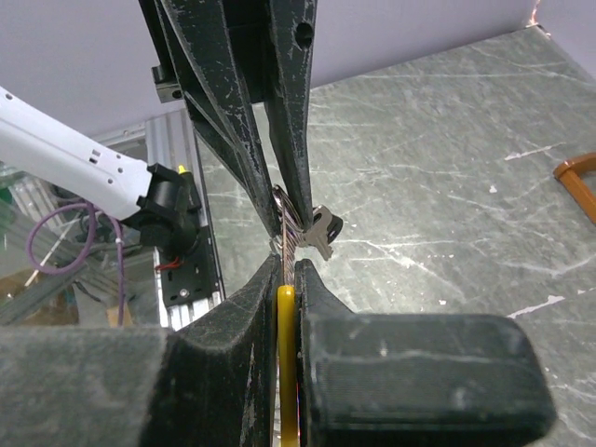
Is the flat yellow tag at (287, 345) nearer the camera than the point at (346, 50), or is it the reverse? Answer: The flat yellow tag at (287, 345).
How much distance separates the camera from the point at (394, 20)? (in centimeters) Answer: ~68.1 cm.
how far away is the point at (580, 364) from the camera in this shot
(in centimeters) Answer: ~43.4 cm.
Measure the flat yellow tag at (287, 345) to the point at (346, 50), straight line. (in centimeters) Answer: ~70.8 cm.
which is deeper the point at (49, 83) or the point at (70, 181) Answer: The point at (49, 83).
